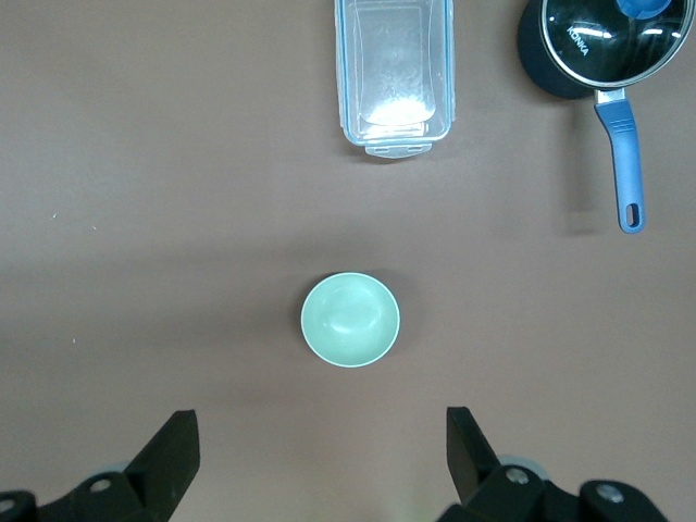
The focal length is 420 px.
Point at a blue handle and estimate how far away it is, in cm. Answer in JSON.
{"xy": [614, 114], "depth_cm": 48.8}
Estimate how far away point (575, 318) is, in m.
0.613
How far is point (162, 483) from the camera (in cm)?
12.1
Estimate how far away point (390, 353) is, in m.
0.625
